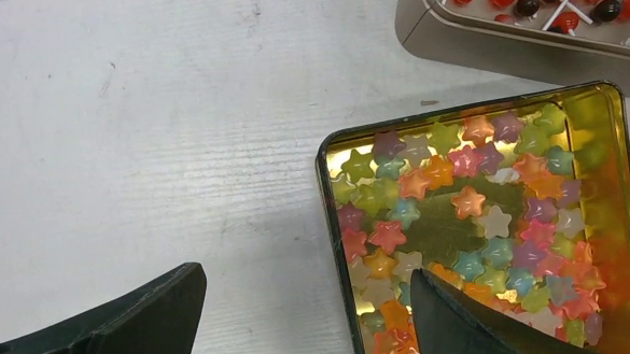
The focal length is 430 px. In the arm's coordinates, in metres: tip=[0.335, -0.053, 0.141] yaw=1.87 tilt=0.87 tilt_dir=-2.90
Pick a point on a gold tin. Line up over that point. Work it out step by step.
Gold tin: pixel (623, 202)
Where the gripper would land: (300, 249)
Error right in the image ≈ 0.184 m
Error up in the image ≈ 0.031 m
Image right, in the arm's axes = (cos(yaw), sin(yaw)) = (cos(1.87), sin(1.87)) = (-0.295, 0.956)
Image up, in the arm's axes = (-sin(yaw), cos(yaw)) = (-0.956, -0.295)
Move = error right · image right + error up · image up = 0.184 · (-0.295, 0.956) + 0.031 · (-0.956, -0.295) = (-0.084, 0.167) m
New position = tip + move = (0.335, -0.053) + (-0.084, 0.167) = (0.251, 0.114) m
Length of the move = √((-0.084)² + 0.167²) = 0.187 m
Lined up already (within 0.02 m)? 0.187 ≥ 0.02, so no
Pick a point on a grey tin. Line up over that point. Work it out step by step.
Grey tin: pixel (484, 50)
Where the gripper would land: (300, 249)
Error right in the image ≈ 0.105 m
Error up in the image ≈ 0.119 m
Image right, in the arm's axes = (cos(yaw), sin(yaw)) = (cos(1.87), sin(1.87)) = (-0.295, 0.956)
Image up, in the arm's axes = (-sin(yaw), cos(yaw)) = (-0.956, -0.295)
Move = error right · image right + error up · image up = 0.105 · (-0.295, 0.956) + 0.119 · (-0.956, -0.295) = (-0.145, 0.065) m
New position = tip + move = (0.335, -0.053) + (-0.145, 0.065) = (0.190, 0.012) m
Length of the move = √((-0.145)² + 0.065²) = 0.159 m
Lined up already (within 0.02 m)? 0.159 ≥ 0.02, so no
